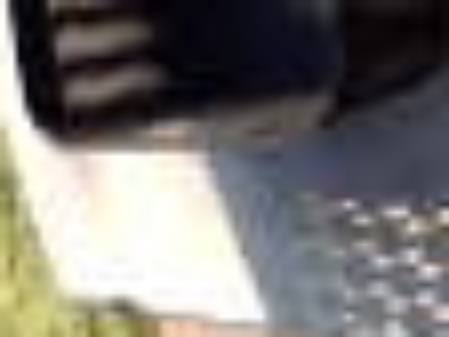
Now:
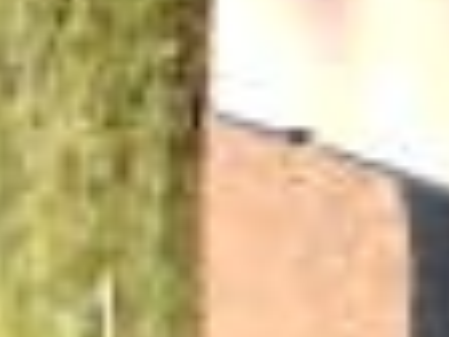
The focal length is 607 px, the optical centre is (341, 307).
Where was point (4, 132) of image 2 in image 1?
[0, 320]
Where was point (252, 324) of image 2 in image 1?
out of view
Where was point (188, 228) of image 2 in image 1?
out of view
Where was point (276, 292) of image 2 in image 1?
out of view
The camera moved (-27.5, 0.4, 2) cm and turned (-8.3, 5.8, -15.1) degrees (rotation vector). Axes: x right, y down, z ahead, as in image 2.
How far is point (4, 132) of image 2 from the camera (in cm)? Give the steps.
Match in image 1: (0, 320)
Lens distortion: too large to triangulate
Depth ≈ 215.3 cm
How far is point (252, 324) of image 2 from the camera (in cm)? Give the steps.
Match in image 1: out of view, so can't triangulate
Depth ≈ 166.6 cm
